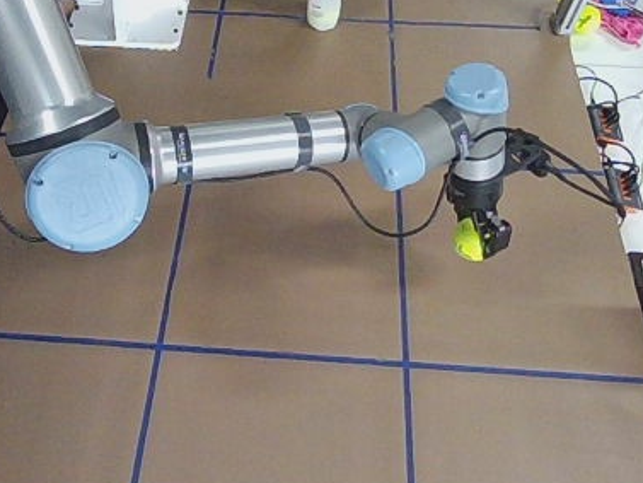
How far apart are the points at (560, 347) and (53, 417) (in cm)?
81.0
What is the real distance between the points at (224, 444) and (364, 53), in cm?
86.3
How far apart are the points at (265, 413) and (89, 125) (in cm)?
56.8
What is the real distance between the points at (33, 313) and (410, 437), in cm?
64.1
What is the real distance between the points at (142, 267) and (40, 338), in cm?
19.9
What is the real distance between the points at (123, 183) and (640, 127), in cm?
125.9
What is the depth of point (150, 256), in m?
1.116
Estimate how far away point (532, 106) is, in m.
1.322
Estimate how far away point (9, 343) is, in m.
1.028
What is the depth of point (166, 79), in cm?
136.1
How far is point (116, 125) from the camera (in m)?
0.637
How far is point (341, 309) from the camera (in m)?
1.060
